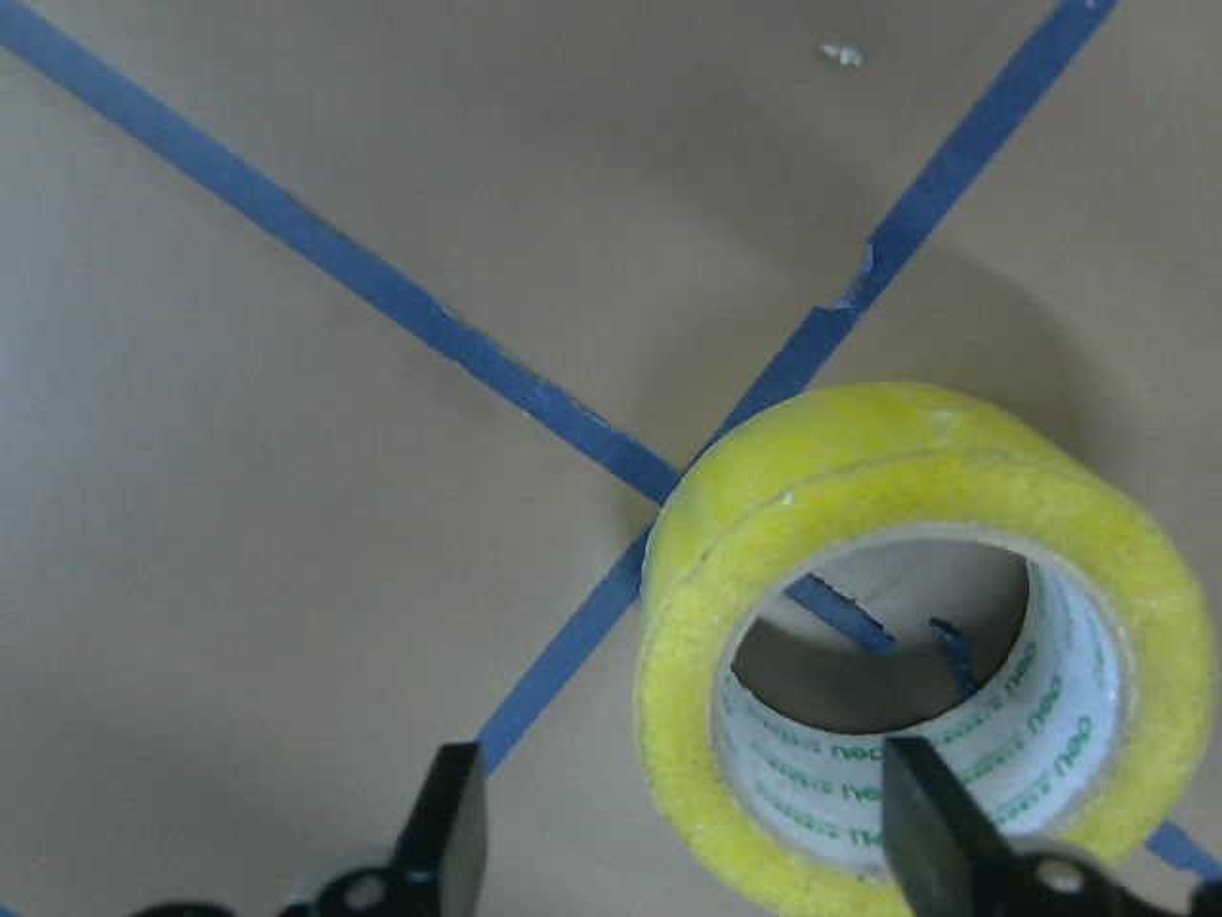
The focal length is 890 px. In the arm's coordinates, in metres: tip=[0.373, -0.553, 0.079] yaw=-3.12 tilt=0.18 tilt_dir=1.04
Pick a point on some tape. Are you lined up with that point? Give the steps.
Tape: pixel (1075, 746)
Spot straight below the gripper: (683, 730)
Offset right in the picture ≈ 0.081 m
Offset up in the picture ≈ -0.010 m
Picture right, in the arm's axes = (cos(yaw), sin(yaw)) = (cos(-3.12), sin(-3.12)) = (-1.000, -0.022)
Picture up, in the arm's axes = (-sin(yaw), cos(yaw)) = (0.022, -1.000)
Move = offset right * picture right + offset up * picture up = 0.081 * (-1.000, -0.022) + (-0.010) * (0.022, -1.000) = (-0.081, 0.008) m
Target = tip + move = (0.373, -0.553) + (-0.081, 0.008) = (0.292, -0.545) m
Distance to move = sqrt((-0.081)^2 + 0.008^2) = 0.081 m
Lined up (within 0.02 m)? 0.081 >= 0.02, so no
